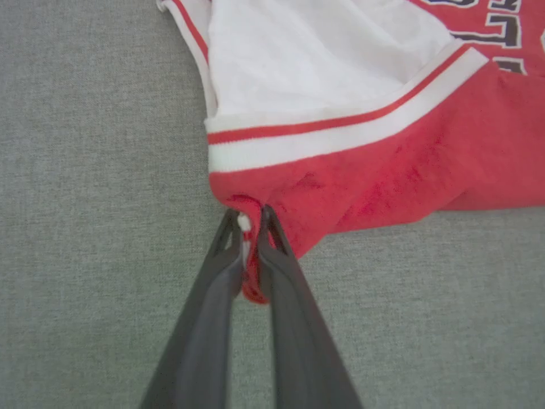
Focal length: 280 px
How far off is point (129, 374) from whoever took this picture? around 120 mm
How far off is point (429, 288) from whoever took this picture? around 140 mm
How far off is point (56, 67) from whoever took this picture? around 135 mm
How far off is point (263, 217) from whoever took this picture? around 98 mm
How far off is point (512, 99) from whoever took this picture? around 152 mm
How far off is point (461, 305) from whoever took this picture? around 141 mm
